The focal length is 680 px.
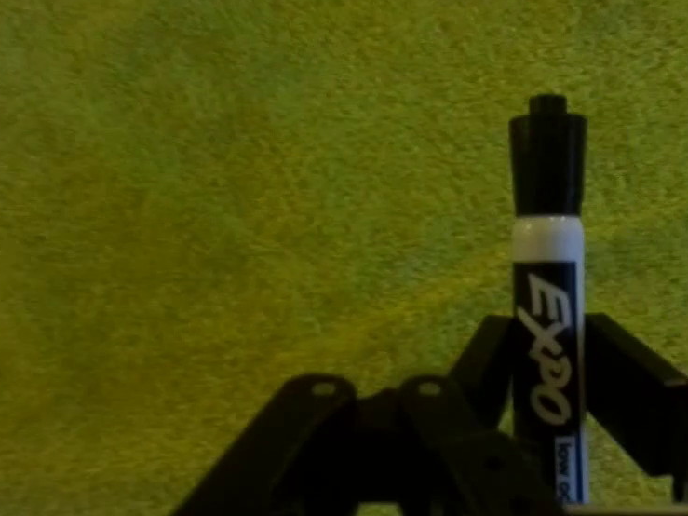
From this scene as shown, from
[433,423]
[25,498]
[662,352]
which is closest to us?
[433,423]

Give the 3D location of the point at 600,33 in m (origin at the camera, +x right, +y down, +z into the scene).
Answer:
(0.080, -0.070, 0.206)

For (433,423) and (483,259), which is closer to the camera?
(433,423)

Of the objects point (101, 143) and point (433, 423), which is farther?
point (101, 143)

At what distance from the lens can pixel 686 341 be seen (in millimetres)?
200

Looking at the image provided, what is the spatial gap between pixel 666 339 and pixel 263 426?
0.142m

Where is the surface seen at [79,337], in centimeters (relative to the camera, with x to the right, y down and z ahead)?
(-8.1, 2.5, 22.3)

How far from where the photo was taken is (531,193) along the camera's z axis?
0.475 ft

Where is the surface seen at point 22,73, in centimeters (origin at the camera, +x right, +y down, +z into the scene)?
(-10.0, -5.8, 22.8)

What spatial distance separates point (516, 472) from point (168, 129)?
0.546ft

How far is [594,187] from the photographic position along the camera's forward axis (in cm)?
20.5

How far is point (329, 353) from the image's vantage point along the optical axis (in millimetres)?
213

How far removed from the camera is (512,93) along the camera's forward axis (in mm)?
208

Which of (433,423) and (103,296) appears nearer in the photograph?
(433,423)

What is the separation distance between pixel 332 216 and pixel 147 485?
0.101 meters

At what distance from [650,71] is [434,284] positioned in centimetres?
9.5

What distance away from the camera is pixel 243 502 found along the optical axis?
94mm

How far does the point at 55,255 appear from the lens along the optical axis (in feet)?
0.738

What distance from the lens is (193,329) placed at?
0.717 feet

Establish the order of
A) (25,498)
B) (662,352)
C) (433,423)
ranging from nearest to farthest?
(433,423) < (662,352) < (25,498)

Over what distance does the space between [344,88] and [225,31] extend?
4.2 centimetres

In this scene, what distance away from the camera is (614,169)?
0.670 ft

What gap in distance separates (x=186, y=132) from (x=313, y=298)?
65 millimetres
